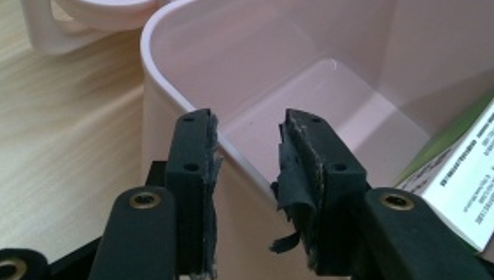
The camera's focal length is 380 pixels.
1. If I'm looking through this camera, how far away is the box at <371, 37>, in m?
0.286 metres
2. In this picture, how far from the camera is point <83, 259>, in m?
0.067 metres
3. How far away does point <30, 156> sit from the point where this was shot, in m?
0.216 metres
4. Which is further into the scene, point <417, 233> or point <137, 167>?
point <137, 167>
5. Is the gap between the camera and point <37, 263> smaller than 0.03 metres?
no
